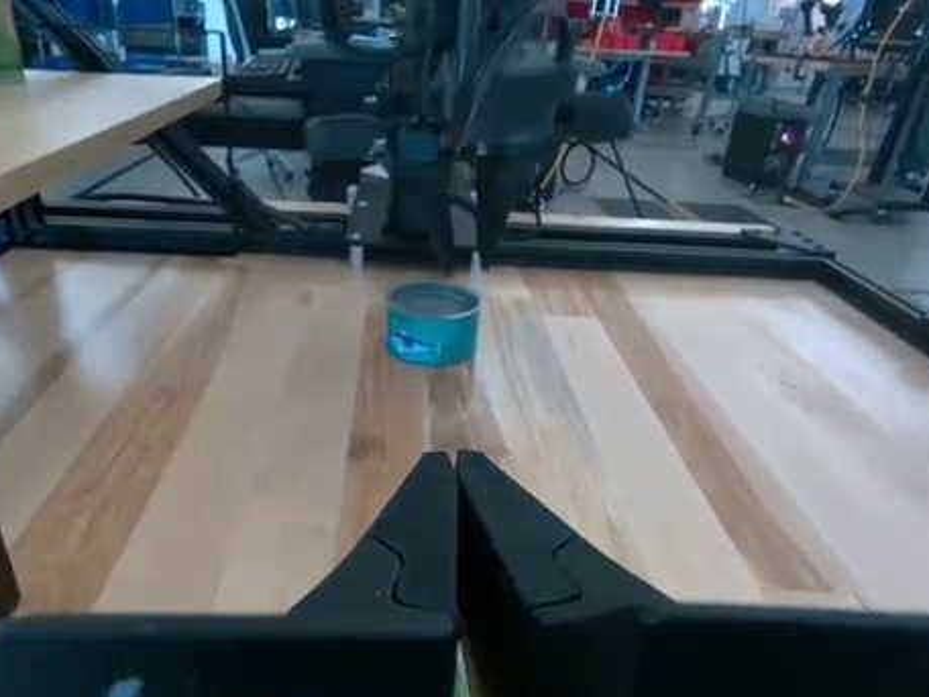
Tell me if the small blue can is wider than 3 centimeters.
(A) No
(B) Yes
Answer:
(B)
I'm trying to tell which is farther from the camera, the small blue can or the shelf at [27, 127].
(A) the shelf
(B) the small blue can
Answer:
(B)
